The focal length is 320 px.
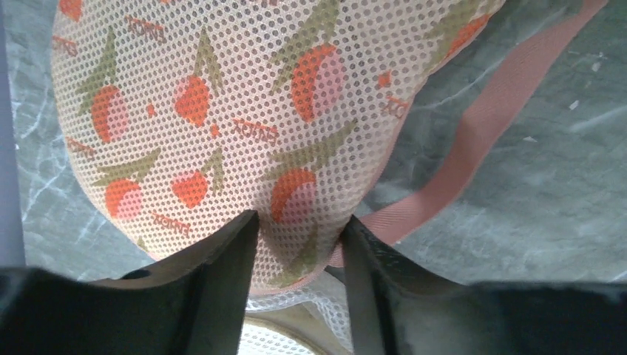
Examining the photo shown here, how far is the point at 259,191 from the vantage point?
141 millimetres

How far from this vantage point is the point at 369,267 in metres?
0.083

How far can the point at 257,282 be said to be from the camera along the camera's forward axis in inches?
6.15

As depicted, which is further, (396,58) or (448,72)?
(448,72)

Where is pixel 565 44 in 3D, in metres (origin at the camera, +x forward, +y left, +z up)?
(0.127, -0.102, 0.055)

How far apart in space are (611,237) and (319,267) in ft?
0.459

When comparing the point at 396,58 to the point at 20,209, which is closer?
the point at 396,58

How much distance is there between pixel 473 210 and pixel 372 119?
8.5 cm

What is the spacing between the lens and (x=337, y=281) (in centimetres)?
19.3

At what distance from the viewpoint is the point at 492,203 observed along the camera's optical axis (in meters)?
0.159

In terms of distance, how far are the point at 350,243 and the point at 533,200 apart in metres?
0.101

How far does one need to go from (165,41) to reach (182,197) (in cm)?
7.0

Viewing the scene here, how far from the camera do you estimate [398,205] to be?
0.172m

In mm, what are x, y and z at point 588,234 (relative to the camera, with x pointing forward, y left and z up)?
(153, -134, -26)

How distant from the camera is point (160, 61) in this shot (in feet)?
0.459

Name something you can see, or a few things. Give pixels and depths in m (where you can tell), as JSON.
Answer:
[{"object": "pink woven band", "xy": [481, 126]}, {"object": "table", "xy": [532, 222], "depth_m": 0.158}, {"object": "laundry bag", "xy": [245, 111], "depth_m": 0.133}]

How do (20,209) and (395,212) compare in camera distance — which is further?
(20,209)

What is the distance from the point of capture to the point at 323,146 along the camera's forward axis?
126 millimetres
